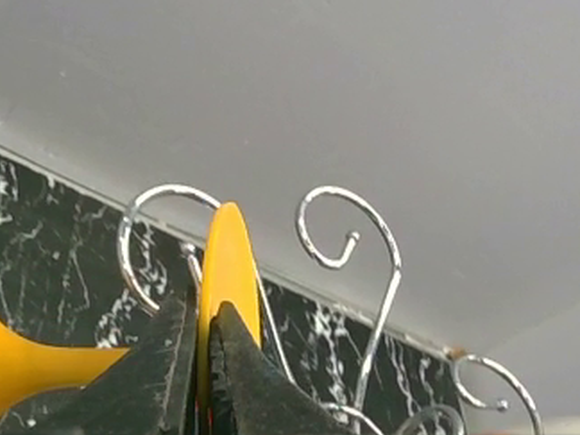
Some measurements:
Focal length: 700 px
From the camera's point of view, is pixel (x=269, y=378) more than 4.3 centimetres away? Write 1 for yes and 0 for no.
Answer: 1
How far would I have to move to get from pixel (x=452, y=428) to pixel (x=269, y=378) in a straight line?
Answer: 86.9 centimetres
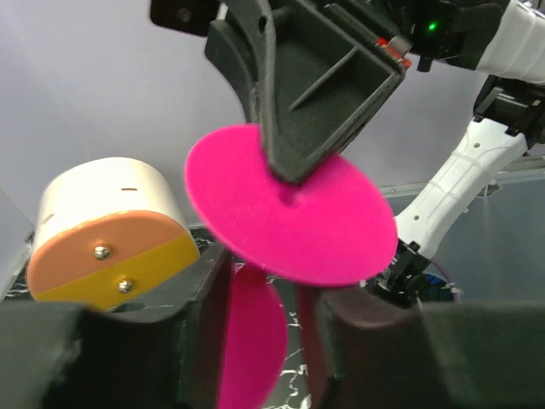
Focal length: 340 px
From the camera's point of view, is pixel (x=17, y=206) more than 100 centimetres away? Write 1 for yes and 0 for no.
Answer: 0
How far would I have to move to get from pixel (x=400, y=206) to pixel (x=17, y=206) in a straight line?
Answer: 87.7 centimetres
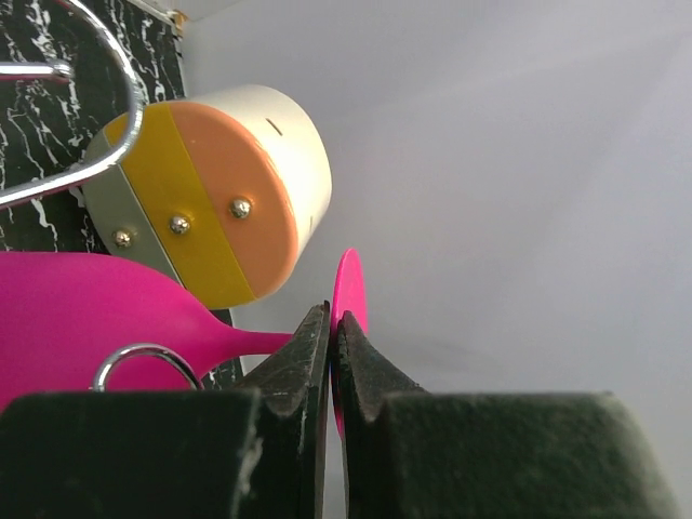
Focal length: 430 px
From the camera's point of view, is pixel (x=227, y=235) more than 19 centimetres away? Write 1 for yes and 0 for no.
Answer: 1
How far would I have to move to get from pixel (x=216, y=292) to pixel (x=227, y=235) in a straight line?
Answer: 7.8 centimetres
